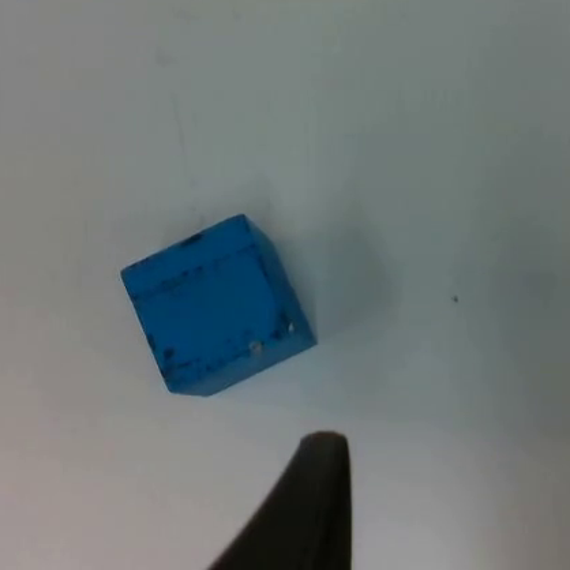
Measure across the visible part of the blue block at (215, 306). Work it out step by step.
Actual span: about 6.1 cm
Endpoints: (183, 240), (249, 377)
Span in the image = sqrt((249 - 183)^2 + (377 - 240)^2) = 152 px
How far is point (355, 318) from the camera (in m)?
0.346
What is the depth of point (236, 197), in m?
0.361
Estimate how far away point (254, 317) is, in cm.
29.8
